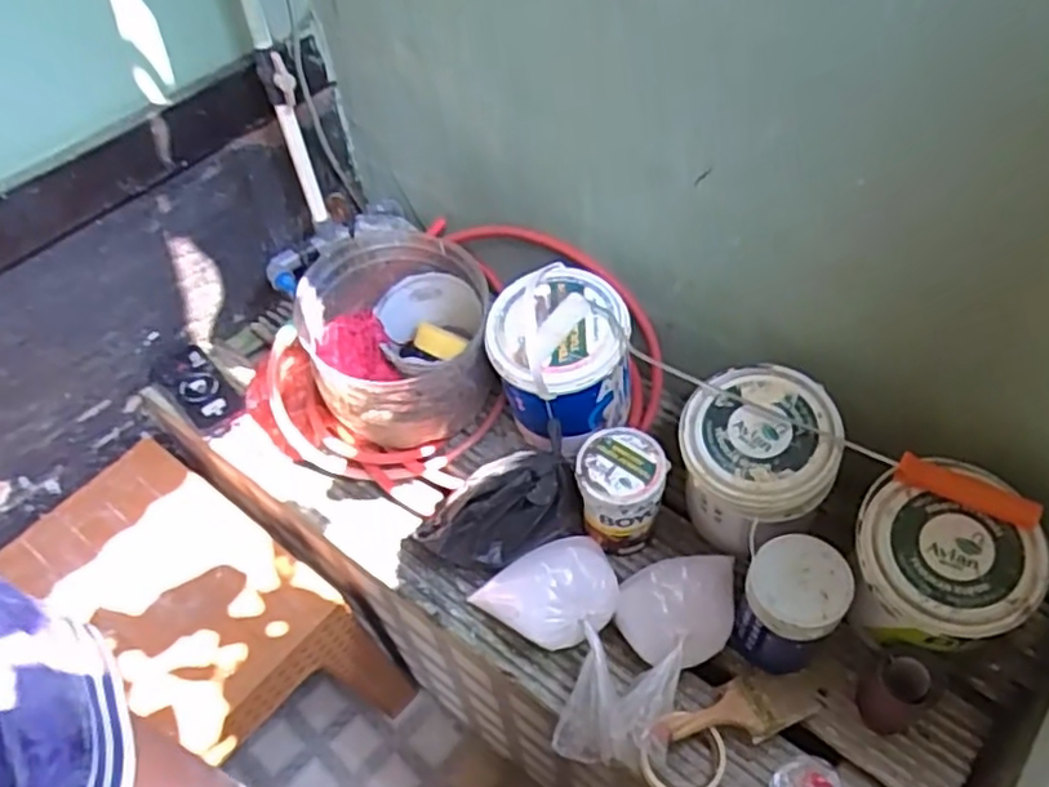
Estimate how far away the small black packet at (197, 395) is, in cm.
118.0
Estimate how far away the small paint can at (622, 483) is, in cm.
101.1
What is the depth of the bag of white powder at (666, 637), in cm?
92.0
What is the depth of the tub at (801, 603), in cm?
90.4
